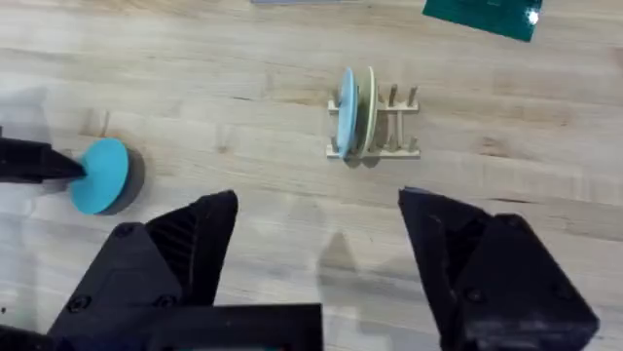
[request] Are the camera and the turquoise plate at (100,175) separated by more than 0.3 meters?
[reply] Yes.
[request] Length of the straight line joining the surface at (49,121) and the turquoise plate at (100,175)? Tell me briefly.
[reply] Best guess: 0.151 meters.
[request] What distance is there between the surface at (53,274) and the surface at (47,269)? Tell me briefly.
[reply] About 0.012 meters, straight-line.
[request] Depth of the surface at (208,19) from the viewer? Tell me briefly.
[reply] It's about 0.592 meters away.
